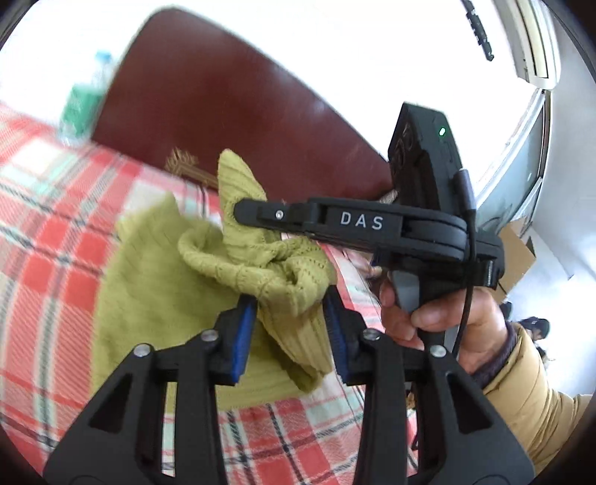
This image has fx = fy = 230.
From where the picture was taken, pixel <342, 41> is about 30.7 cm away.
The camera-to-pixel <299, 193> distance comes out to 49.0 cm.
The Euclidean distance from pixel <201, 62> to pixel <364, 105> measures 32.7 cm.
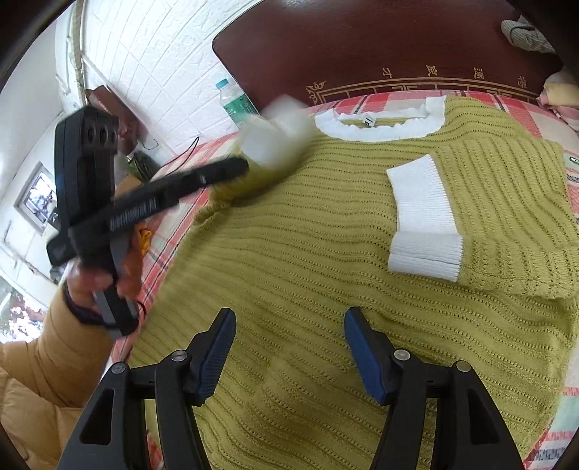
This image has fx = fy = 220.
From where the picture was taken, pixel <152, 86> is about 49.9 cm away.
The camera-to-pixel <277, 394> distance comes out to 11.4 cm.
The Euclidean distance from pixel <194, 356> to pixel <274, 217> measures 15.2 cm.
